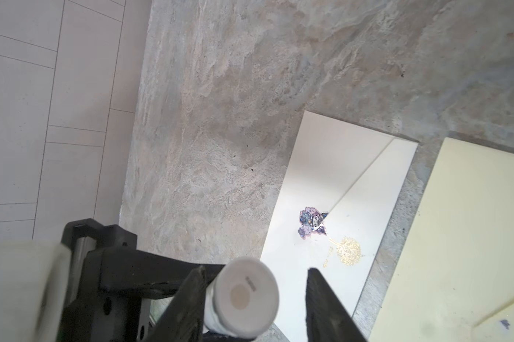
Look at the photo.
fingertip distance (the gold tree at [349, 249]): 167 millimetres
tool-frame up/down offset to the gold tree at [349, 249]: 96 millimetres down
